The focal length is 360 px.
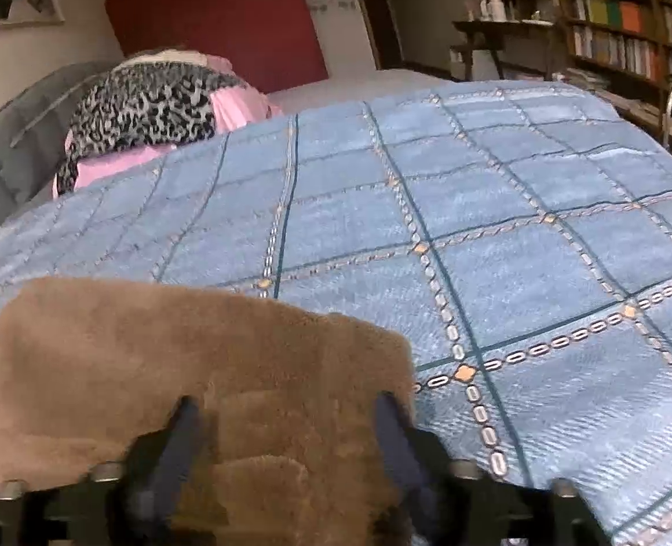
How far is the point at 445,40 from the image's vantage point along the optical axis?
327.1cm

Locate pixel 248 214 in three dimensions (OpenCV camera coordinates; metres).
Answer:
(-0.102, -0.070, 0.407)

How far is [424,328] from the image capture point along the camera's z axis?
0.726ft

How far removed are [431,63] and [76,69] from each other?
3.977m

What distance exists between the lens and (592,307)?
19.6 cm

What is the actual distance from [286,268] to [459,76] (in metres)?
3.671

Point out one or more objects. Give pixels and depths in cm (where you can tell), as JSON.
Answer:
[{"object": "pants", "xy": [175, 355]}, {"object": "bedspread", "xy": [523, 274], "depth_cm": 24.0}]

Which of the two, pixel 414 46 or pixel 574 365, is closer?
pixel 574 365

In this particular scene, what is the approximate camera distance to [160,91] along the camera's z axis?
2.961ft

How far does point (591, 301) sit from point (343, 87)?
2.158m

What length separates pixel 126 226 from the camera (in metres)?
0.476

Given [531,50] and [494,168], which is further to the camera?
[531,50]

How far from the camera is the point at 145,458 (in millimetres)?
67

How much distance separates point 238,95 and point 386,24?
187.99 inches

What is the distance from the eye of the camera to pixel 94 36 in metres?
2.090

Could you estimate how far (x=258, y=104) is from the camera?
1307 mm

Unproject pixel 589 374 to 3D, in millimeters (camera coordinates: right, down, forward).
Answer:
(144, 51, 156)

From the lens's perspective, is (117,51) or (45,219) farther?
(117,51)
